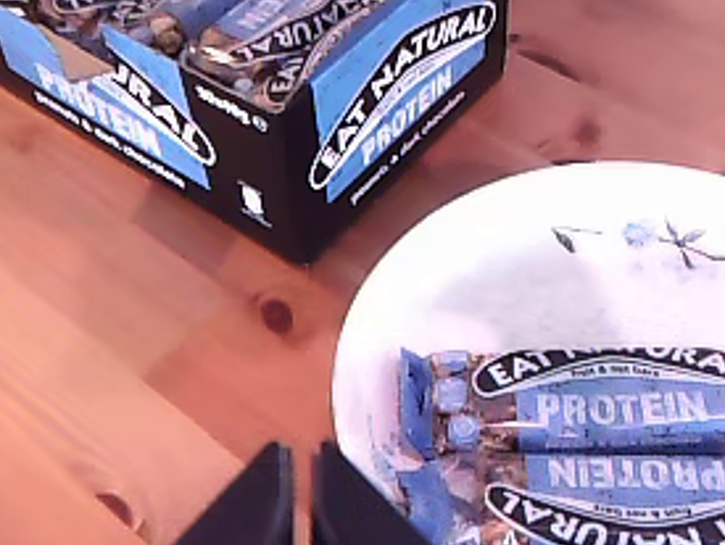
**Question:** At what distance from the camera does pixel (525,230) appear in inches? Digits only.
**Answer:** 18.0

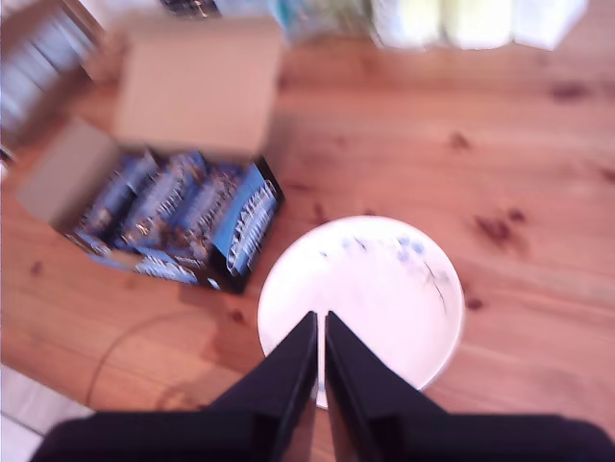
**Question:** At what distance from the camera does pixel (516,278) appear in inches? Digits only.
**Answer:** 16.4

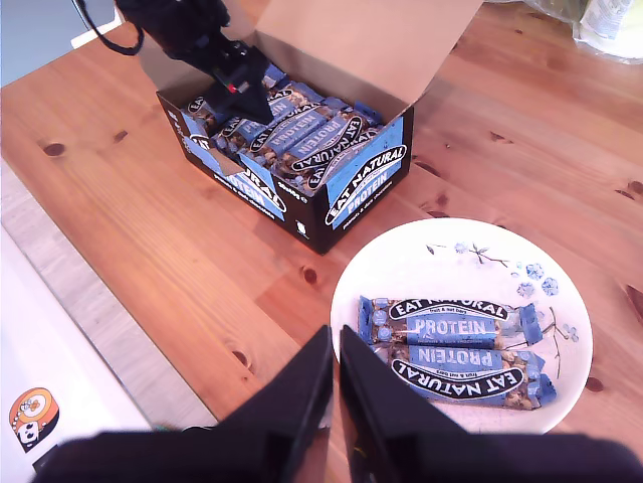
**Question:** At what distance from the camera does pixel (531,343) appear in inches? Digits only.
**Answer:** 13.8

